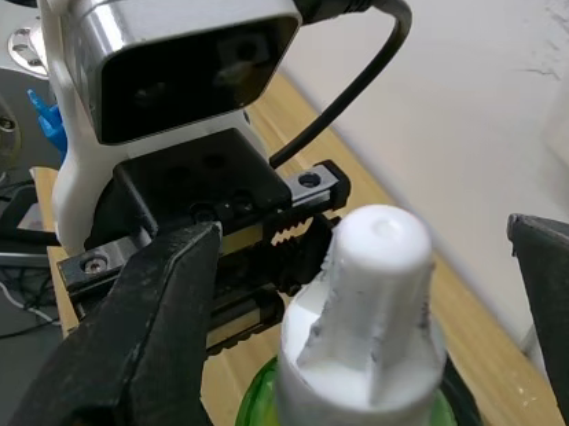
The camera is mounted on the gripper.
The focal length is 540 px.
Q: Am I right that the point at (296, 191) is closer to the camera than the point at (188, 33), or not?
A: nope
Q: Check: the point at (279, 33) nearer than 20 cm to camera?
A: yep
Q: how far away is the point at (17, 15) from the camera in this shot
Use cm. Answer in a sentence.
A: The camera sees the point at (17, 15) at a depth of 22.0 cm.
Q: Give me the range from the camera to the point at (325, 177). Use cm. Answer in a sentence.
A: The distance between the lens and the point at (325, 177) is 15.5 cm.
